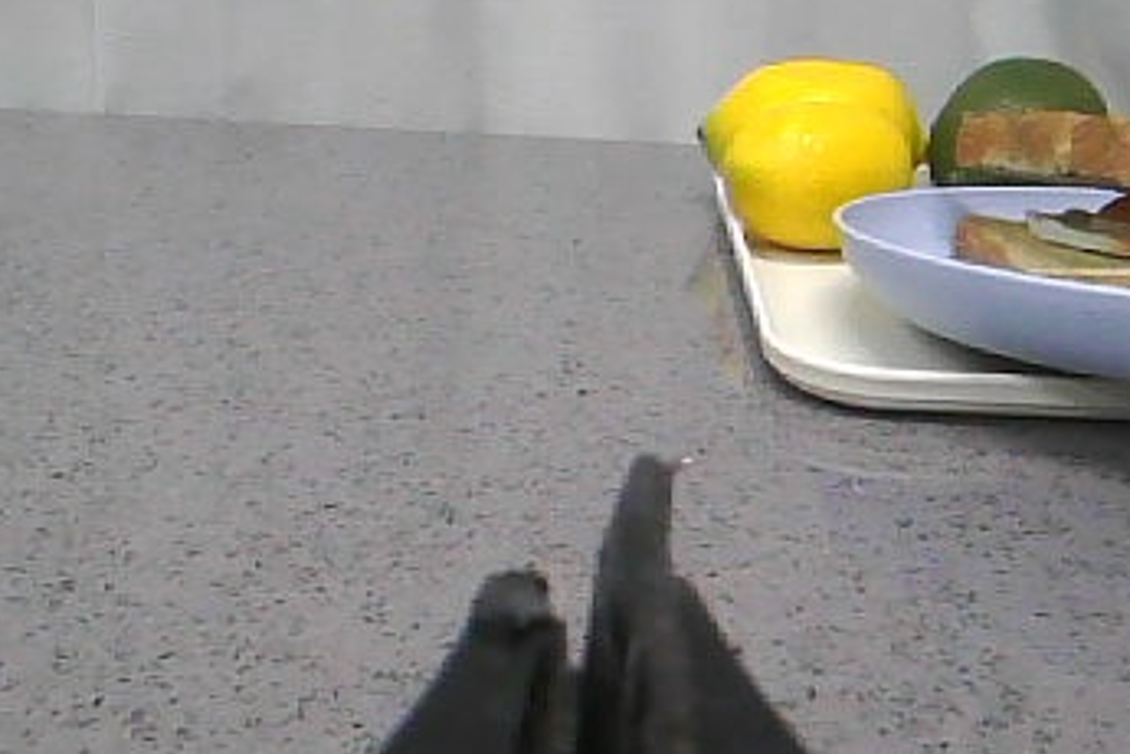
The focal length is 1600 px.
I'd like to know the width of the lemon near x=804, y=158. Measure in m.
The real width of the lemon near x=804, y=158 is roughly 0.070 m.

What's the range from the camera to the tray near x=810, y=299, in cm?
The tray near x=810, y=299 has a depth from the camera of 55.2 cm.

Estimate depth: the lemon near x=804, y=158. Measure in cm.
The lemon near x=804, y=158 lies at roughly 58.1 cm from the camera.

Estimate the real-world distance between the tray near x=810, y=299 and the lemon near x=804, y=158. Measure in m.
The lemon near x=804, y=158 lies at a distance from the tray near x=810, y=299 of about 0.059 m.

